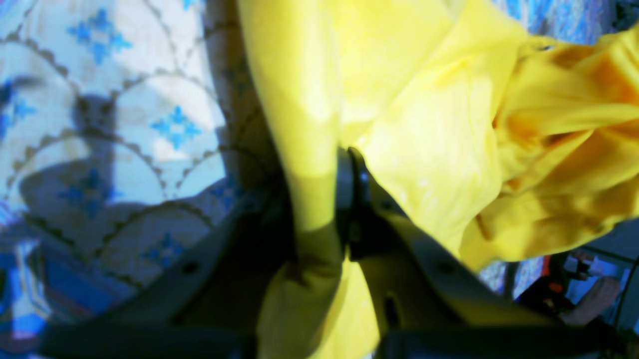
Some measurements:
1. i need the depth for the spot at column 413, row 281
In centimetres, please. Leave out the unit.
7
2. In the actual world, the spot at column 331, row 182 is how far from the spot at column 441, row 109 in centimetres? Leave out the unit.
10
3. Would you say the spot at column 330, row 176 sits under 5 centimetres away from the camera? Write 1 for yes and 0 for no.
0
4. How far back from the lens is the spot at column 151, row 196 in centimetres? Leave out the unit.
8
5. At what distance from the camera does the spot at column 95, row 177 appear in centimetres? Leave out the unit.
8
6. how far the spot at column 413, row 281 from the spot at column 95, row 177
In centimetres, please. Leave out the unit.
9
